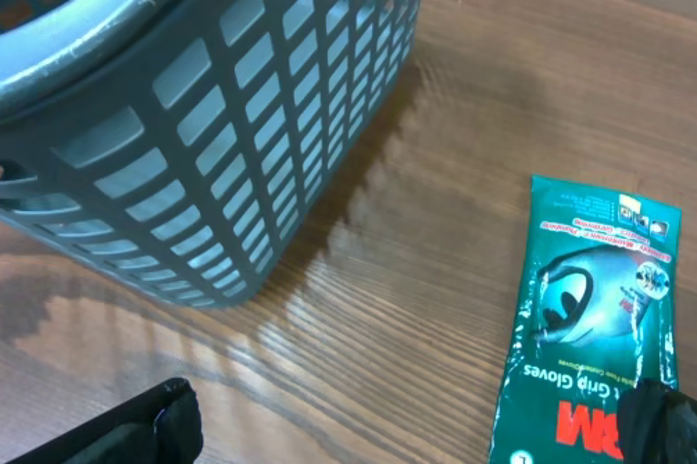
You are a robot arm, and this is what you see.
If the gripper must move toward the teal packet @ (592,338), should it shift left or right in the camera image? right
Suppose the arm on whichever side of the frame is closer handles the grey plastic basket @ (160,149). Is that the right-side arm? no
